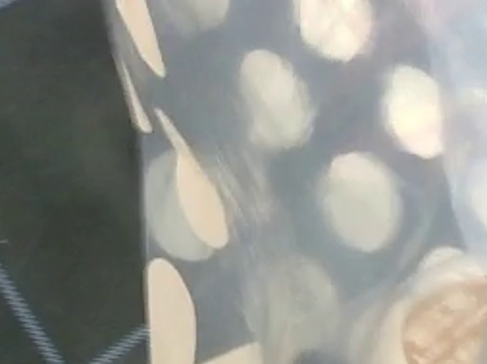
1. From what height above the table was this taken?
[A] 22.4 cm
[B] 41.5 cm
A
